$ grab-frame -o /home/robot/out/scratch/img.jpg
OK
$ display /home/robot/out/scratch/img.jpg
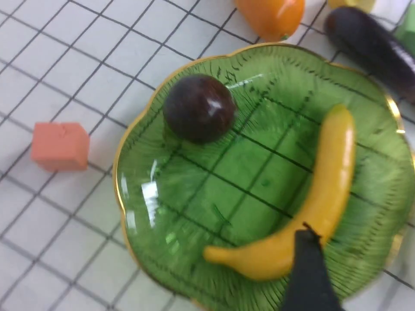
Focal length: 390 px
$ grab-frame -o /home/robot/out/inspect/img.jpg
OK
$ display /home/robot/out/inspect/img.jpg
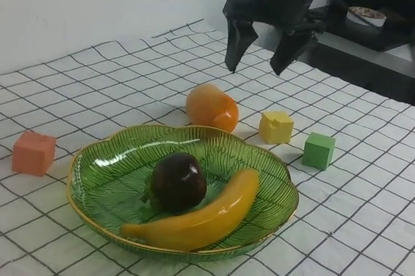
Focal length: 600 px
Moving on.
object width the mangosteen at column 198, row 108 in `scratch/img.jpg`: 5.6 cm
